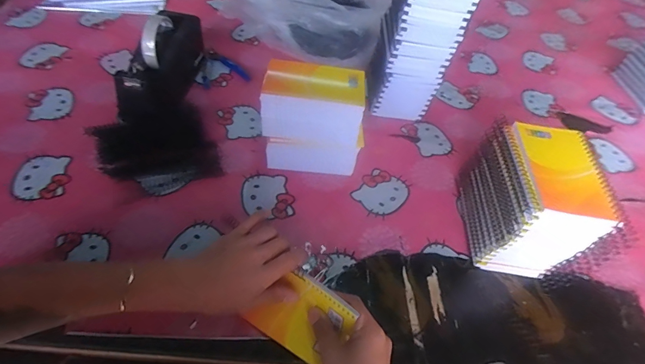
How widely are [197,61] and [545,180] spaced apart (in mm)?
574

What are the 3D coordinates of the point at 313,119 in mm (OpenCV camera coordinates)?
(-13, -83, 484)

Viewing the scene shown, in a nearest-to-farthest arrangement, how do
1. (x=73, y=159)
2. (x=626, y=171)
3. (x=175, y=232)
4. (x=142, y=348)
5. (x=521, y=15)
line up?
(x=142, y=348) < (x=175, y=232) < (x=73, y=159) < (x=626, y=171) < (x=521, y=15)

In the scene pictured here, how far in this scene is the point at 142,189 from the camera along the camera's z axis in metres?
0.51

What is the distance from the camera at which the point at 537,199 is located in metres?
0.41

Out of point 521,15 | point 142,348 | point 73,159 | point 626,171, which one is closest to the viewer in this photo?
point 142,348

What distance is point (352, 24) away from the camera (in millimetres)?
678

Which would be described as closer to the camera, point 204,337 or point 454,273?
point 204,337

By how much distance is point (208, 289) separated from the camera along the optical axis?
39.1cm

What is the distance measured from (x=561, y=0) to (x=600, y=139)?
58.8cm

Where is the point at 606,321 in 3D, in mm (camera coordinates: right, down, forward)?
(350, 173, 496)

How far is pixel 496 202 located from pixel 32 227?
59.7 cm

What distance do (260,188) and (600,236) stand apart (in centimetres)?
40.9

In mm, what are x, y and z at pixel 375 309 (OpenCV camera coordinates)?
(62, 154, 459)

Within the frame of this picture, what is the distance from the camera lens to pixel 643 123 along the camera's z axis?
771 millimetres

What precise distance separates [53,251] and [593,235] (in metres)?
0.63

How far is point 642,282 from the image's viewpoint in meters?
0.54

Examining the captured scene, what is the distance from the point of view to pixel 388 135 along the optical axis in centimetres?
64.2

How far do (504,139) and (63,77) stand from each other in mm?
727

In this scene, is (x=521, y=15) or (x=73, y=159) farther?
(x=521, y=15)

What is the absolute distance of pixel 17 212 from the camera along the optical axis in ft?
1.50

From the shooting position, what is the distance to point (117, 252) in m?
0.44
